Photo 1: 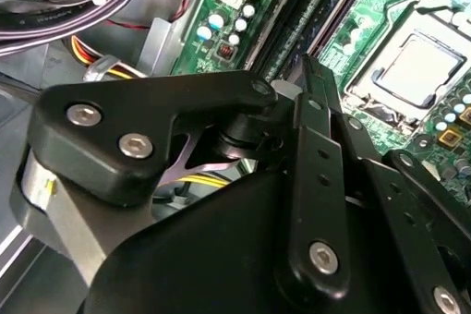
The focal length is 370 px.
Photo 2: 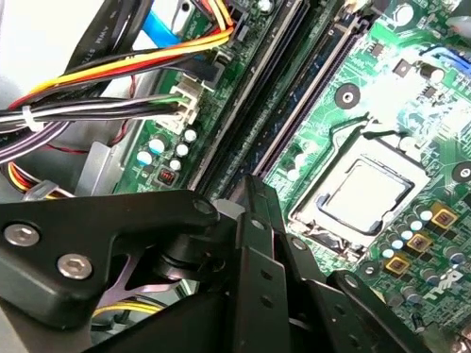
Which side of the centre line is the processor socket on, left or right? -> right
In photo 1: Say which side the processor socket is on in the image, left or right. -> right
